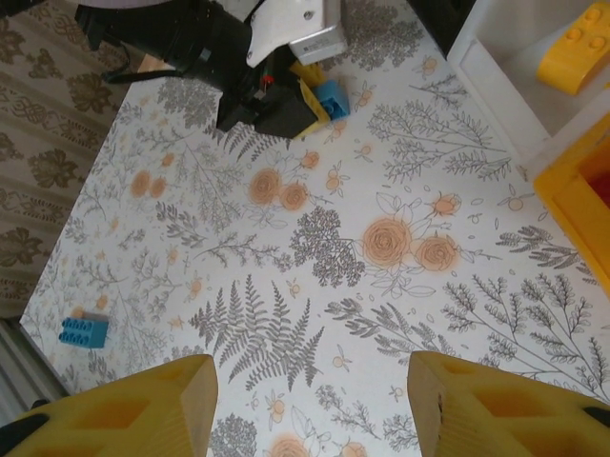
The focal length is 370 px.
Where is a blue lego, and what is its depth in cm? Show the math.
Location: (81, 332)
Edge pixels: (81, 347), (84, 319)
Size in the image = sqrt((84 - 81)**2 + (347 - 319)**2) = 28 px
True size ~ 3.2 cm
Distance from the camera = focal length * true size / size in the image = 370 * 3.2 / 28 = 42.3 cm
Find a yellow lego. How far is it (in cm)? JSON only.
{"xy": [579, 54], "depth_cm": 24.7}
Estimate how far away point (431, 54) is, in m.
0.331
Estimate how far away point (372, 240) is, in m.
0.312
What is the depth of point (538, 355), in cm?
23.3
